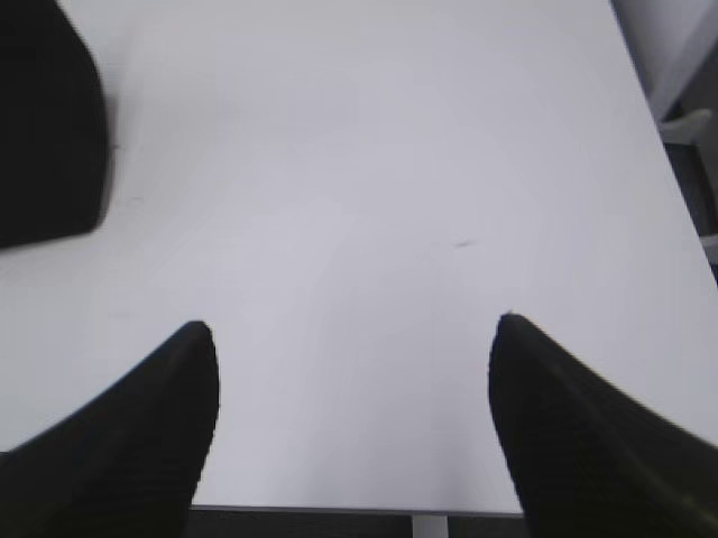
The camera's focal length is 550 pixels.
In this photo, of the black bag near column 45, row 123 and the surface at column 416, row 234, the more distant one is the surface at column 416, row 234.
Of the pair the surface at column 158, row 388 and the surface at column 92, row 173, the one farther out is the surface at column 92, row 173.
Seen from the camera, the surface at column 661, row 151 lies further off than the surface at column 267, row 277 by about 6.2cm.
The surface at column 680, row 216 lies at roughly 41.7cm from the camera.
The camera sees the surface at column 540, row 464 at a depth of 9.6cm.
The estimated distance from the black bag near column 45, row 123 to the surface at column 680, row 216 is 43.9cm.
